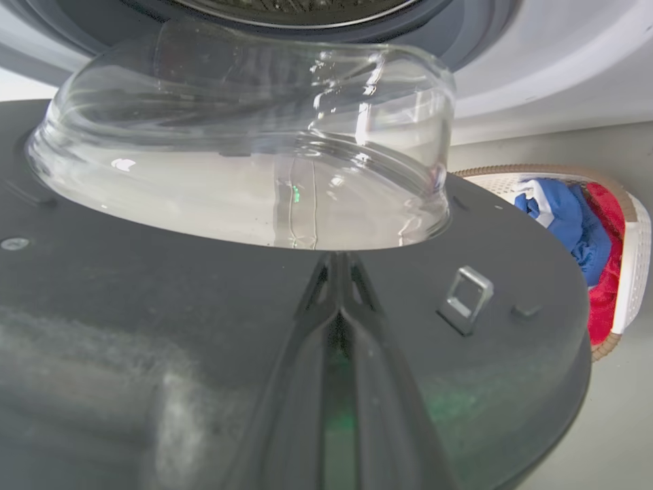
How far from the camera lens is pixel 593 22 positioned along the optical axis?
0.197m

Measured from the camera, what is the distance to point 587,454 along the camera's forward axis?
504 mm

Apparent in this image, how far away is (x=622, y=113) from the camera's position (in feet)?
1.178

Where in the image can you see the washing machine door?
(246, 195)

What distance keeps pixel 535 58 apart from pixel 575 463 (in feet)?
1.999

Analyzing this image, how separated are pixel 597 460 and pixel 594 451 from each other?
1.2 centimetres

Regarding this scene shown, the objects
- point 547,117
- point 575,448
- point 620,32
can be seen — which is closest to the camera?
point 620,32

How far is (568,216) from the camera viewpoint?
41.0 centimetres

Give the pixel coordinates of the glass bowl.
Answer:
(242, 150)

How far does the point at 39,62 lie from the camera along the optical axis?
28.6cm

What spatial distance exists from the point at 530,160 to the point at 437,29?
1.020ft

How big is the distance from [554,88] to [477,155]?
0.261 metres

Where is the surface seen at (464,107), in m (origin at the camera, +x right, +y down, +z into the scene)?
(0.155, -0.155, 0.372)

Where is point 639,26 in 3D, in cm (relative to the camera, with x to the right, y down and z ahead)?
(18.4, -12.9, 18.3)

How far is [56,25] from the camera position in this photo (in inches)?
9.32

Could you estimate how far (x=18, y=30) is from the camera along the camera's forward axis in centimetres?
23.7

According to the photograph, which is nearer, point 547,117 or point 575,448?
point 547,117

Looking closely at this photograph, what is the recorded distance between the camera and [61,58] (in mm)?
287
